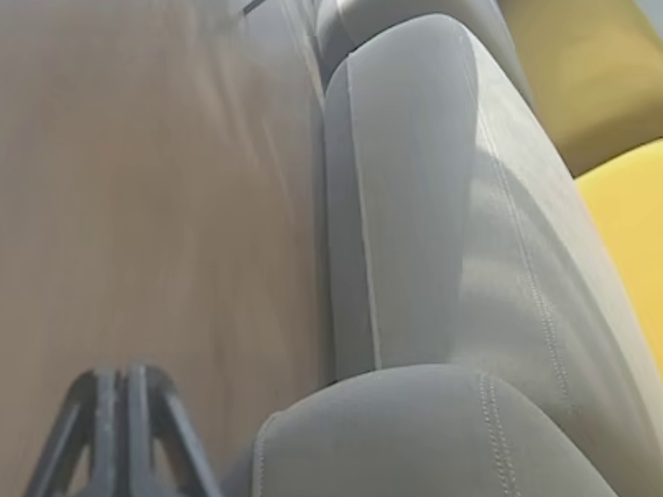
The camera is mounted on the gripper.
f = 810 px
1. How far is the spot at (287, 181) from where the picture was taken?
The spot at (287, 181) appears at a camera distance of 147.0 cm.
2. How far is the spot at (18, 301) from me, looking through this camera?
The camera is separated from the spot at (18, 301) by 75.0 cm.
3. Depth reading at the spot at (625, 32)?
The spot at (625, 32) appears at a camera distance of 220.7 cm.
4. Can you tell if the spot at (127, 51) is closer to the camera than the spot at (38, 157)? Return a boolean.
False
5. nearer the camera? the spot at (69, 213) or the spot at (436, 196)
Of the spot at (69, 213) and the spot at (436, 196), the camera is closer to the spot at (69, 213).
